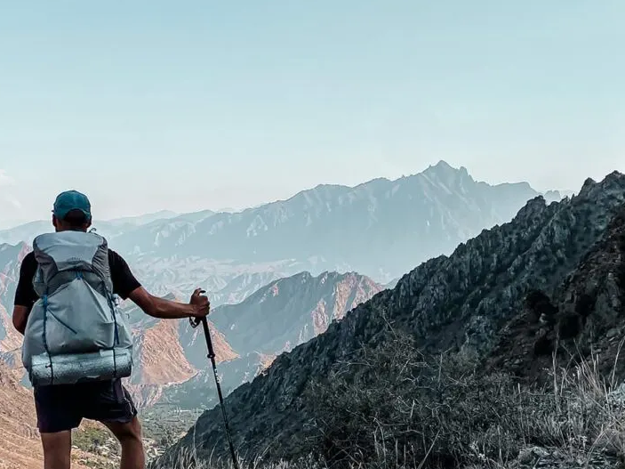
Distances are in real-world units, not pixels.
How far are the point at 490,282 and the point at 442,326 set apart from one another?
24.5 ft

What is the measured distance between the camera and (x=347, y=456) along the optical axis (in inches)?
218

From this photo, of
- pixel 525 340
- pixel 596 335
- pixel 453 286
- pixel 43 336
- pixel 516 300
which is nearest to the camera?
pixel 43 336

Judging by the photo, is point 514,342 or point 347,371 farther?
point 514,342

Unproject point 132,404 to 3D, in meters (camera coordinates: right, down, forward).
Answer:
(-1.39, 1.30, 4.60)

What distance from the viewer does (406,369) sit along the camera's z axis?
6.22 metres

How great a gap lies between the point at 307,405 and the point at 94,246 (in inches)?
109

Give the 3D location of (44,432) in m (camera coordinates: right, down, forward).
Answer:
(-1.91, 1.41, 4.15)

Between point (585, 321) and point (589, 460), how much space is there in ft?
119

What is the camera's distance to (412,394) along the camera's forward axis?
594 cm

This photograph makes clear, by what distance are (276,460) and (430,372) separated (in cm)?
248

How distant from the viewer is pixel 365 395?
19.2 feet

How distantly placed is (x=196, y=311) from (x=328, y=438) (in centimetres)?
184

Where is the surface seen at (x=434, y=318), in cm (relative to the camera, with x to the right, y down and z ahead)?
(1421, 1029, 7887)

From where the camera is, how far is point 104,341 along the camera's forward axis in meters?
4.13

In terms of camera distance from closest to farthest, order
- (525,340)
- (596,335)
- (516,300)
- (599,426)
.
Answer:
(599,426), (596,335), (525,340), (516,300)

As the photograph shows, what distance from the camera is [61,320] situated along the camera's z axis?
4.01 meters

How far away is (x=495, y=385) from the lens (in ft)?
21.6

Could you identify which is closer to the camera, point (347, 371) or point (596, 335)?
point (347, 371)

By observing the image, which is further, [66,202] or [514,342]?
[514,342]

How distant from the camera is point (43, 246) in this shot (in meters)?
4.23

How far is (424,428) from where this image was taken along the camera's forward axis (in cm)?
559

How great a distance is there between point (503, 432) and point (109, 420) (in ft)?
11.5
